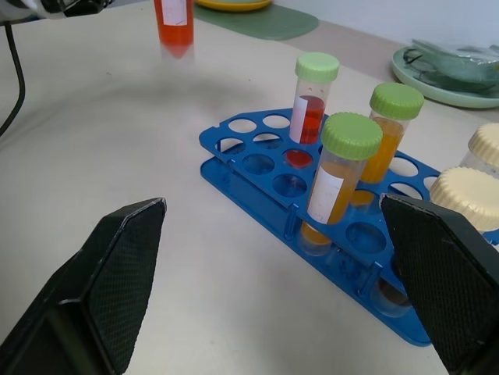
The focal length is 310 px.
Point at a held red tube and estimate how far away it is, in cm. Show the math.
Location: (175, 27)
Opposite edges: (158, 29), (193, 28)
Size in the image = √((193 − 158)² + (29 − 28)²) = 35 px
True size ≈ 2.8 cm
Depth = focal length × true size ÷ size in the image = 310 × 2.8 ÷ 35 = 24.8 cm
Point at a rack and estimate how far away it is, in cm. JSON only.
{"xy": [266, 183], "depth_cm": 24.9}
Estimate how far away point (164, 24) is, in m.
0.239
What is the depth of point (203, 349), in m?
0.203
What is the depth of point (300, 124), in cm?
27.7
